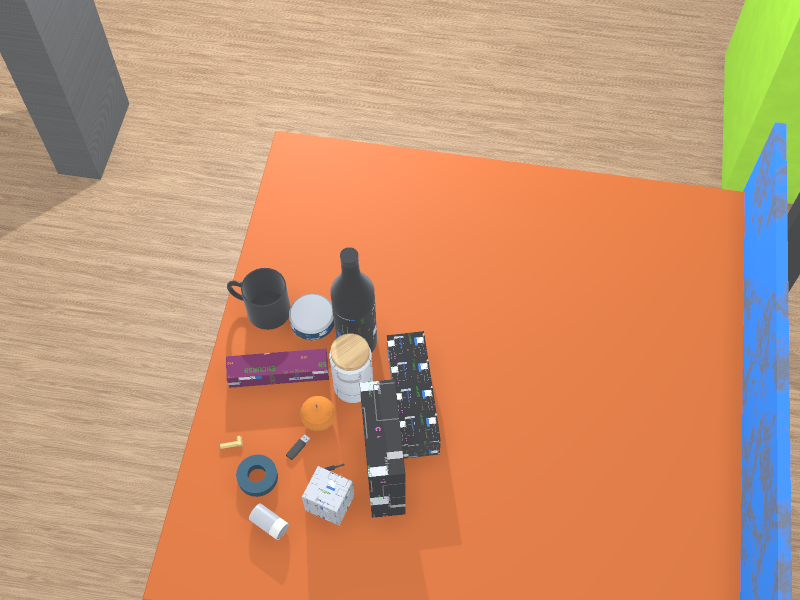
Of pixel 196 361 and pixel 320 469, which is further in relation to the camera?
pixel 196 361

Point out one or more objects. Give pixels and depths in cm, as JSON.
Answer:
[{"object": "USB stick", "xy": [297, 447], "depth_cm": 188.1}, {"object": "battery", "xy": [268, 521], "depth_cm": 179.0}]

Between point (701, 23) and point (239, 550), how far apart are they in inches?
103.45

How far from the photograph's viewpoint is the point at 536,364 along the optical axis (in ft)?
6.453

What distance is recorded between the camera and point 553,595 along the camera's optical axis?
1.758 meters

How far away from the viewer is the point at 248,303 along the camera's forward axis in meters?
1.937

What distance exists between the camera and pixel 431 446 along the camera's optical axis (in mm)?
1843

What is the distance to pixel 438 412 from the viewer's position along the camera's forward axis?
192.1cm

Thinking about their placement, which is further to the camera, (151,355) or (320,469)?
(151,355)

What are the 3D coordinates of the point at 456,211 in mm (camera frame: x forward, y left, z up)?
(2136, -113, 177)

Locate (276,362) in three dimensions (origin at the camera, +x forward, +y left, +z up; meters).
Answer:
(1.927, 0.223, -0.113)

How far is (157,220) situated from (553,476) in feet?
5.913

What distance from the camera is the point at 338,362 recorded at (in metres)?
1.810

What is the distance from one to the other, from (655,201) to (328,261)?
26.25 inches

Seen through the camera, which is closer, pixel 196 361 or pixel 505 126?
pixel 196 361

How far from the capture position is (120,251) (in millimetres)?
3197

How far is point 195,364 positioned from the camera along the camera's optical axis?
301.0 centimetres

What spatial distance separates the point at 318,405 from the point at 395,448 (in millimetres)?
239
